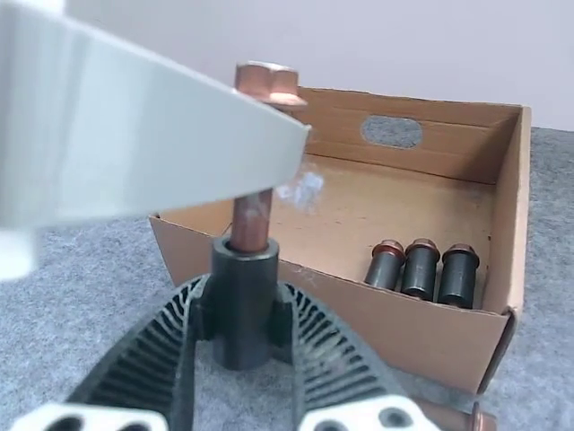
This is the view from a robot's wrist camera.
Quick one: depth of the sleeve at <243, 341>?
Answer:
11.4 centimeters
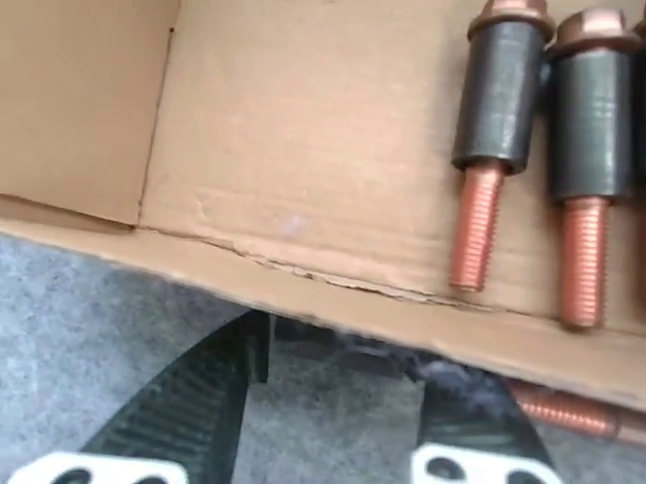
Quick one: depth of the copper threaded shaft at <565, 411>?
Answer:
11.8 centimeters
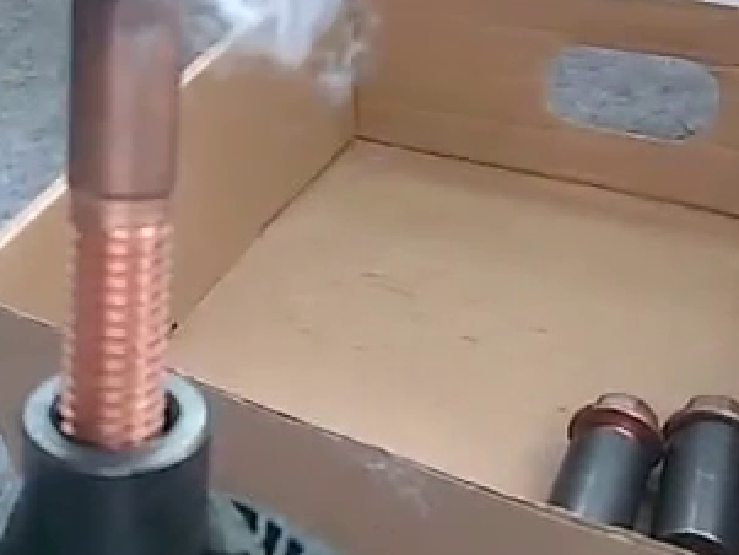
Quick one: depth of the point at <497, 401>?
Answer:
29.3 centimeters
